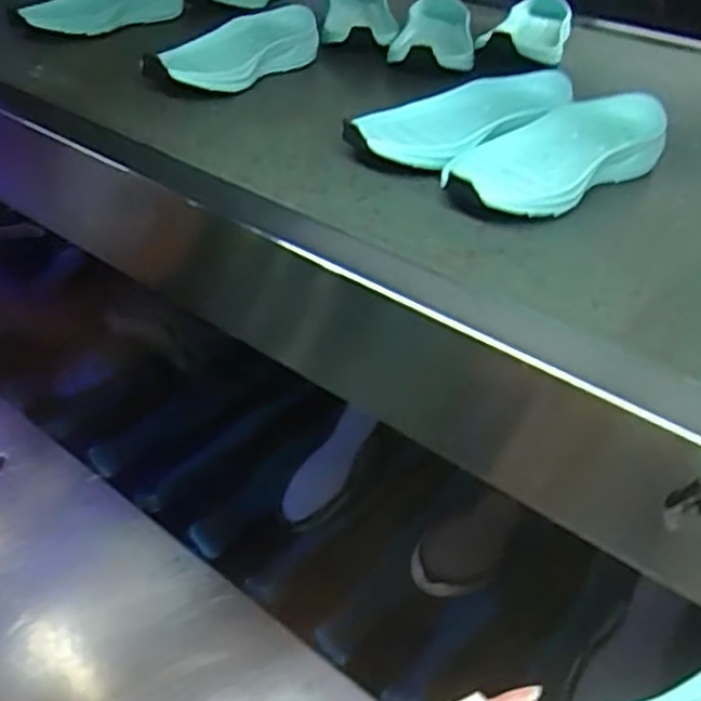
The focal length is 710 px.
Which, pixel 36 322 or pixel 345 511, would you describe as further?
pixel 36 322

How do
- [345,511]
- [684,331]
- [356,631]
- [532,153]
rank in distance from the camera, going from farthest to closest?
[345,511]
[356,631]
[532,153]
[684,331]

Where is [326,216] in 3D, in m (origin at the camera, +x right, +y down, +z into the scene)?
(-0.016, -0.089, 0.476)

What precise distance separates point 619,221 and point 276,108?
32.3cm

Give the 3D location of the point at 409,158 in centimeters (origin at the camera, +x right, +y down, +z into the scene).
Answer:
(4.3, -14.1, 52.5)

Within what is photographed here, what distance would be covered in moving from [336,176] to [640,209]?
0.225 metres

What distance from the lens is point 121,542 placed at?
29.44 inches

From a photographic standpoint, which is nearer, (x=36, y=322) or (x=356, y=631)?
(x=356, y=631)

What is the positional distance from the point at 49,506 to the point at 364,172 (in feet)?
1.675

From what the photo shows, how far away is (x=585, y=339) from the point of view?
381 millimetres

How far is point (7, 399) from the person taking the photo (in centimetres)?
91.6

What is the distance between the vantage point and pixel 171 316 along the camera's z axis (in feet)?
2.962

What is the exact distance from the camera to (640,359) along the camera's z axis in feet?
1.230

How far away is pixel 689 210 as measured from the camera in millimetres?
527

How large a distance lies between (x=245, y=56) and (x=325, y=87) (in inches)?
3.39

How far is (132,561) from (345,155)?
461mm

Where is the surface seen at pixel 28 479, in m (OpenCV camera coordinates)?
(-0.360, 0.145, 0.800)

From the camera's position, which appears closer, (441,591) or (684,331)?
(684,331)

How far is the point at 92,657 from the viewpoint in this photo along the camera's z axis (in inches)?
25.86

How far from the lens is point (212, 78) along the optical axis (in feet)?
2.091

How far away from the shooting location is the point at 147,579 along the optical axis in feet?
2.351

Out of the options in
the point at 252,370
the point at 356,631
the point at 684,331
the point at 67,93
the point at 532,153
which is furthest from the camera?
the point at 252,370

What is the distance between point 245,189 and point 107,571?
442 millimetres
